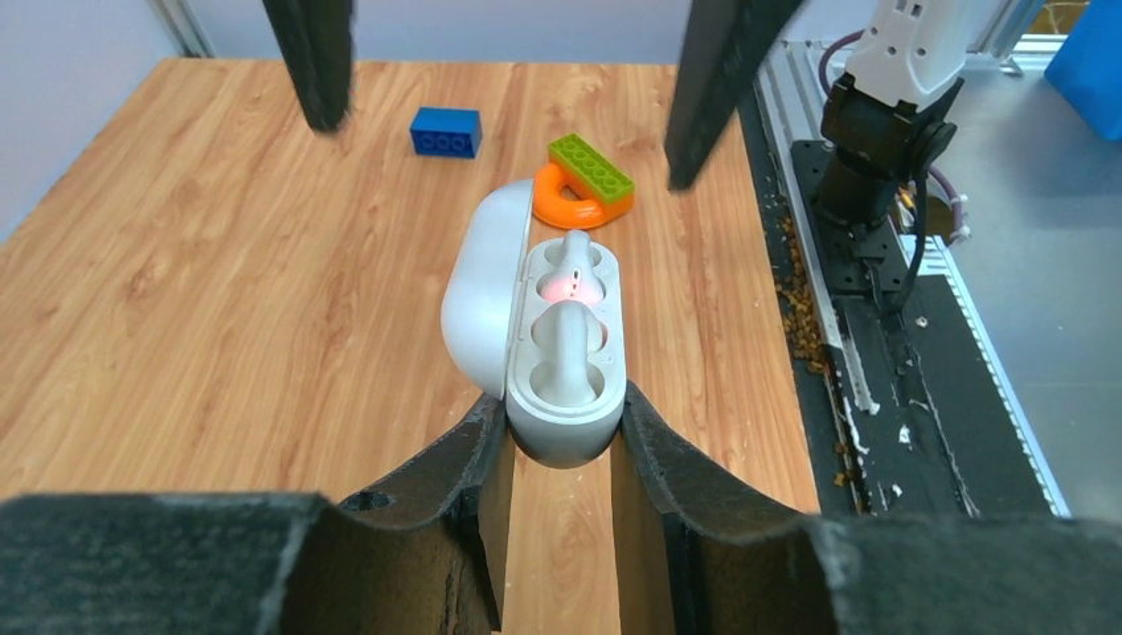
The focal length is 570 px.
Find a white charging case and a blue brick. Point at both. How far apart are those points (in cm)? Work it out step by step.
White charging case: at (531, 311), depth ≈ 12.3 cm
Blue brick: at (446, 131), depth ≈ 56.9 cm
Gap across the image ≈ 22.1 cm
Depth gap = 56.9 - 12.3 = 44.6 cm
Total distance = √(gap across the image² + depth gap²) = √(22.1² + 44.6²) = 49.8 cm
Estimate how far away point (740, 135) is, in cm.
61.1
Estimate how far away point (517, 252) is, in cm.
11.4
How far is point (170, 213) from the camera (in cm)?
54.9
